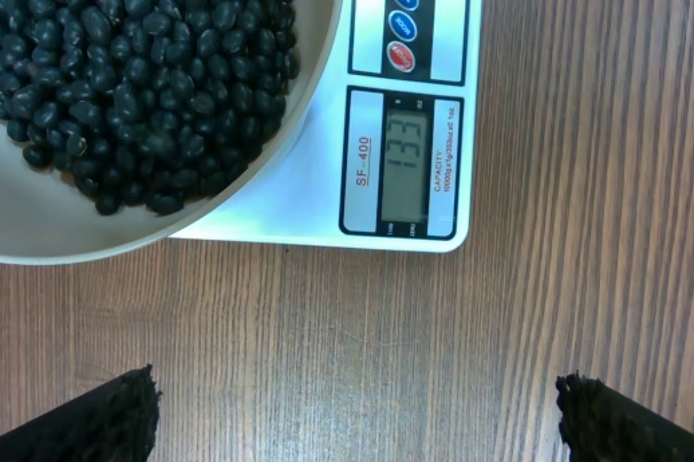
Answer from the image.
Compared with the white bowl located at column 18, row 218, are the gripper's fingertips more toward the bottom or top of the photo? bottom
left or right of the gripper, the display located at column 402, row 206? right
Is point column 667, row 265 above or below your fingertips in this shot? above
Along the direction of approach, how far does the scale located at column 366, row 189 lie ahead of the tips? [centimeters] 11.9 cm
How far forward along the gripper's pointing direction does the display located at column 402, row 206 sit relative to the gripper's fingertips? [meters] 0.118 m
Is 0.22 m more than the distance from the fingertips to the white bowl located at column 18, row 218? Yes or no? yes
